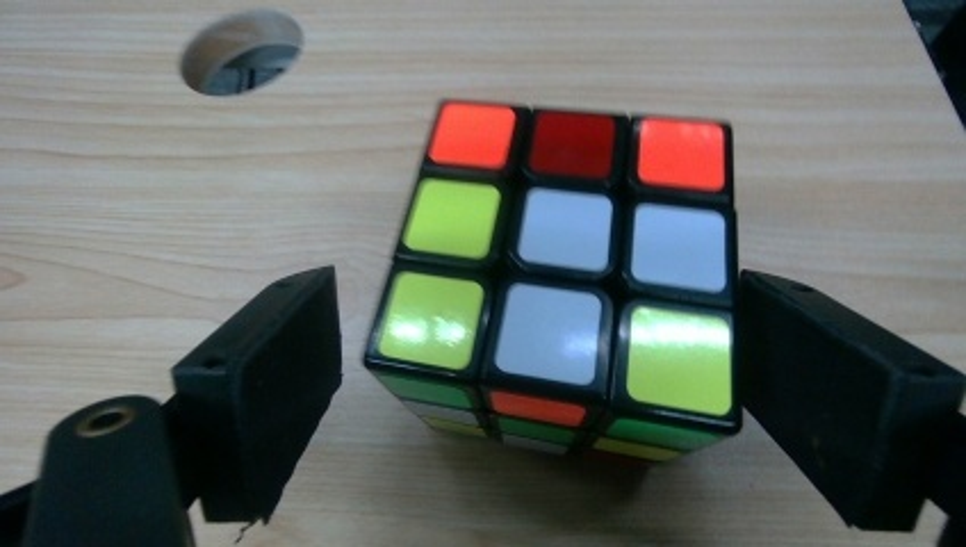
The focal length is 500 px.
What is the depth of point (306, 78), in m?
0.19
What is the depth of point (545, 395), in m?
0.08
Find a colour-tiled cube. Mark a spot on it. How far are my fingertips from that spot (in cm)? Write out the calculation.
Where the fingertips would meet: at (521, 302), depth ≈ 11.2 cm
Colour-tiled cube: at (552, 347), depth ≈ 8.3 cm
Forward = object depth - fingertip depth = 8.3 - 11.2 = -2.9 cm
Right of the fingertips ≈ 0.3 cm
Down from the fingertips ≈ 0.6 cm
Straight-line distance = sqrt(forward^2 + right^2 + down^2) = sqrt((-2.9)^2 + 0.3^2 + 0.6^2) = 3.0 cm
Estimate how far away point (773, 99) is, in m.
0.17
